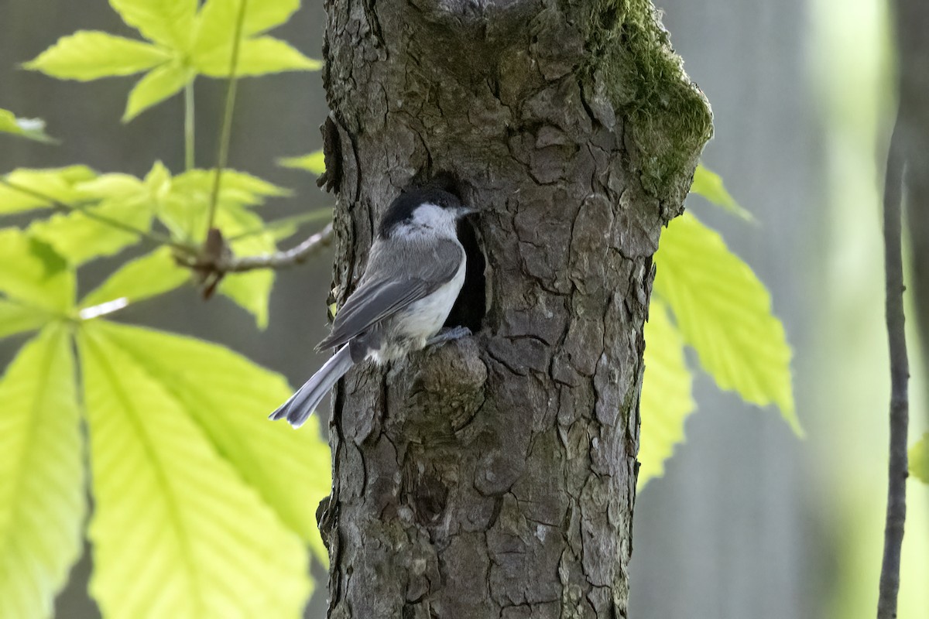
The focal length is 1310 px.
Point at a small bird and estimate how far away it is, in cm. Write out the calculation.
Pixel: (394, 294)
Opposite edges: (299, 426), (459, 200)
Size in the image = sqrt((459 - 299)**2 + (426 - 200)**2) = 277 px
Real size ~ 10.8 cm
Distance = focal length * real size / size in the image = 1310 * 10.8 / 277 = 51.1 cm
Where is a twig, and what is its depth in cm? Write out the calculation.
Pixel: (260, 261)
Opposite edges: (178, 263), (330, 242)
Size in the image = sqrt((330 - 178)**2 + (263 - 242)**2) = 153 px
Real size ~ 6.7 cm
Distance = focal length * real size / size in the image = 1310 * 6.7 / 153 = 57.4 cm
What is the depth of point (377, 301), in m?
0.50
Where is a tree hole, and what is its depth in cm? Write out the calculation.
Pixel: (472, 282)
Opposite edges: (471, 331), (473, 215)
Size in the image = sqrt((473 - 471)**2 + (331 - 215)**2) = 116 px
Real size ~ 5.0 cm
Distance = focal length * real size / size in the image = 1310 * 5.0 / 116 = 56.5 cm
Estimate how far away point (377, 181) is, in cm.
51.8
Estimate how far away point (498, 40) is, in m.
0.48
